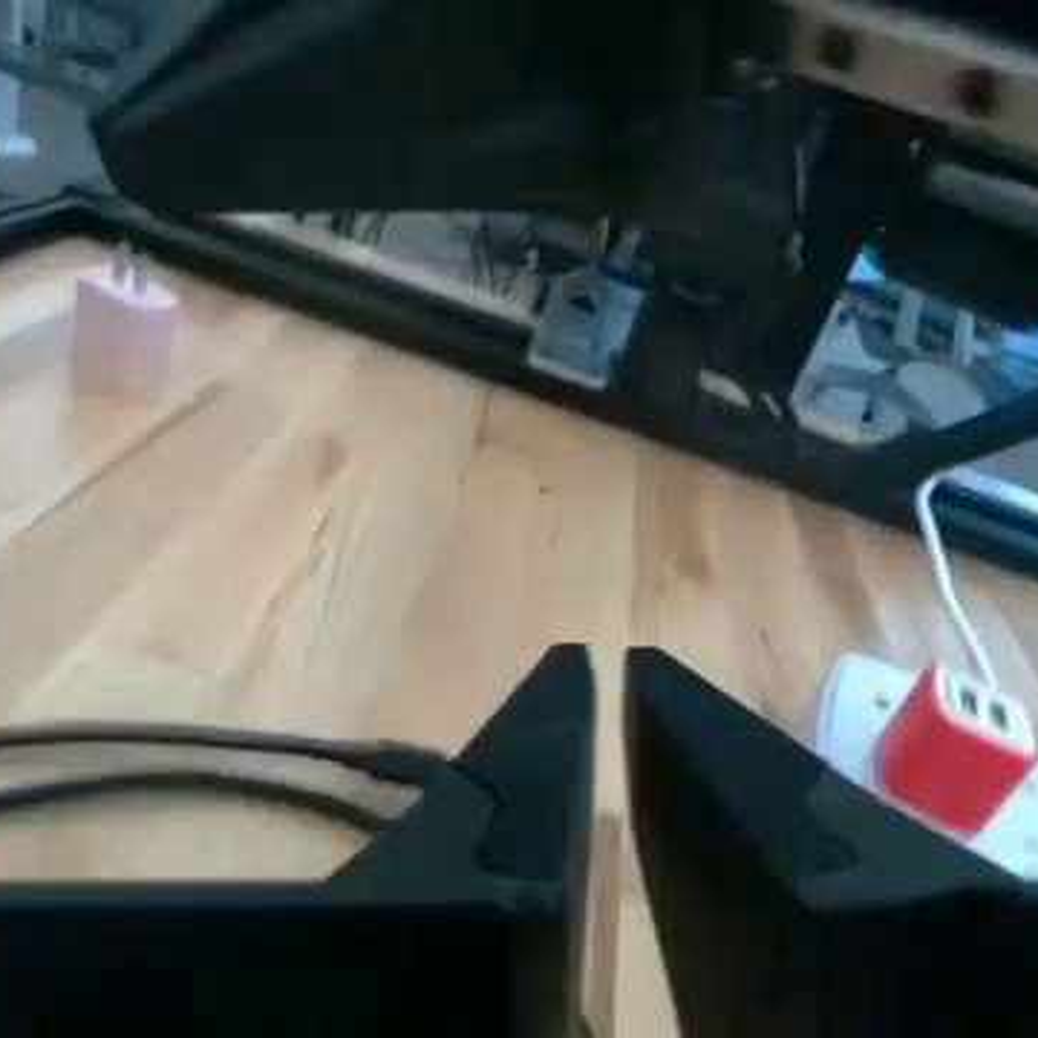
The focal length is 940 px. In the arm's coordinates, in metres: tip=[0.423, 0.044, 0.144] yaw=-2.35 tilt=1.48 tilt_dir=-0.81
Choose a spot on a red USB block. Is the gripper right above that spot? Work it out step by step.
Red USB block: pixel (955, 748)
Spot straight below the gripper: below the picture
Gap right in the picture ≈ 0.122 m
Gap up in the picture ≈ 0.099 m
Picture right, in the arm's axes = (cos(yaw), sin(yaw)) = (cos(-2.35), sin(-2.35)) = (-0.703, -0.711)
Picture up, in the arm's axes = (-sin(yaw), cos(yaw)) = (0.711, -0.703)
Move = gap right × picture right + gap up × picture up = 0.122 × (-0.703, -0.711) + 0.099 × (0.711, -0.703) = (-0.015, -0.156) m
Target = tip + move = (0.423, 0.044) + (-0.015, -0.156) = (0.408, -0.112) m
Length of the move = √((-0.015)² + (-0.156)²) = 0.157 m
Lined up (within 0.02 m)? 0.157 ≥ 0.02, so no
